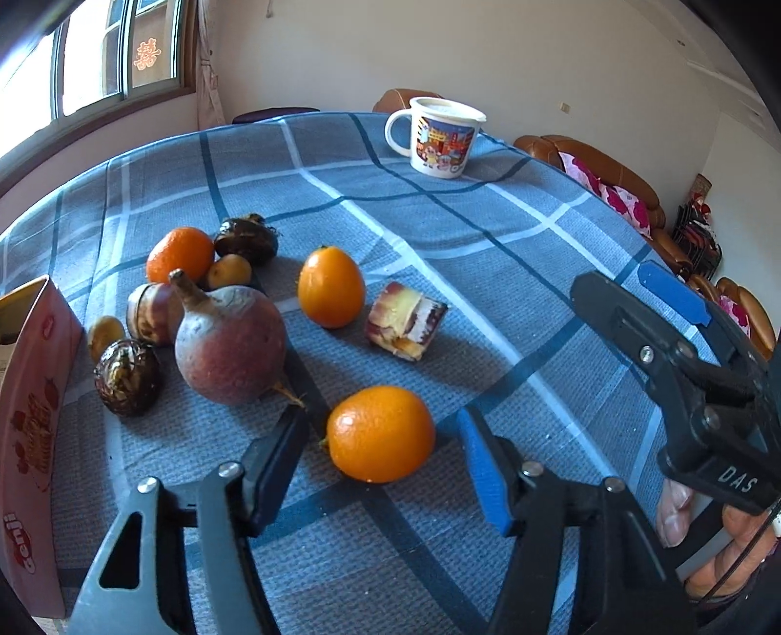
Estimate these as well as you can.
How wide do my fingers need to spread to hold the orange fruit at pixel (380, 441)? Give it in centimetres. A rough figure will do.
4
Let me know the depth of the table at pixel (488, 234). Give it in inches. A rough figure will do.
10
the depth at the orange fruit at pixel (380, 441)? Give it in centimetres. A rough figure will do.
9
